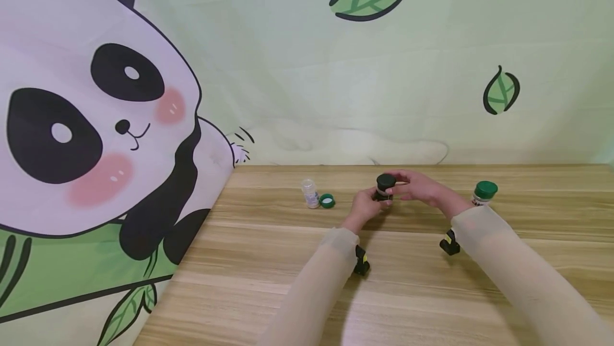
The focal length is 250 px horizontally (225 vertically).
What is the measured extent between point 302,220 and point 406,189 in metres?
0.265

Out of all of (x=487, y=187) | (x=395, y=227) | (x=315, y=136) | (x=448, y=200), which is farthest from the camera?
(x=315, y=136)

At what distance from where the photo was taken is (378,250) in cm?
53.9

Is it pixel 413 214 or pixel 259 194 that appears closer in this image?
pixel 413 214

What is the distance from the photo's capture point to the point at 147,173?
491 millimetres

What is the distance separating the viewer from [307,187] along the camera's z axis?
0.597m

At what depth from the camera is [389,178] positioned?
0.547 metres

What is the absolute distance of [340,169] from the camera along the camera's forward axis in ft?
2.504

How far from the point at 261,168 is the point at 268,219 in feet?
0.786

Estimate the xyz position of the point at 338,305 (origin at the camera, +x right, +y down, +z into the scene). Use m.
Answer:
(0.053, 0.279, 0.472)

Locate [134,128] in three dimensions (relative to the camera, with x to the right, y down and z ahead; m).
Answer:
(-0.341, -0.095, 0.480)

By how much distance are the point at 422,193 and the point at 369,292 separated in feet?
0.776

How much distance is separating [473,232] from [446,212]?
68 millimetres

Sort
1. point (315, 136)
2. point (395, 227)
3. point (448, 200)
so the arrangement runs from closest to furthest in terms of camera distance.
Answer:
point (448, 200) → point (395, 227) → point (315, 136)

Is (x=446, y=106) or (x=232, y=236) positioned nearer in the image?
(x=446, y=106)

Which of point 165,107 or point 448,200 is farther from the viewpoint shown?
point 165,107

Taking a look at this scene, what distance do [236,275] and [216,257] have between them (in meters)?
0.080

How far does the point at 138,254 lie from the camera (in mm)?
483

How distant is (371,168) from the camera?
29.21 inches

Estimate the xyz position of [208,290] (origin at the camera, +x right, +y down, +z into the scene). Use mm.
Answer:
(-220, 281, 535)

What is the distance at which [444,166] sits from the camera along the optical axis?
0.684m

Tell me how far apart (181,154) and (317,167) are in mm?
381

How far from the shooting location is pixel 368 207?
1.718ft
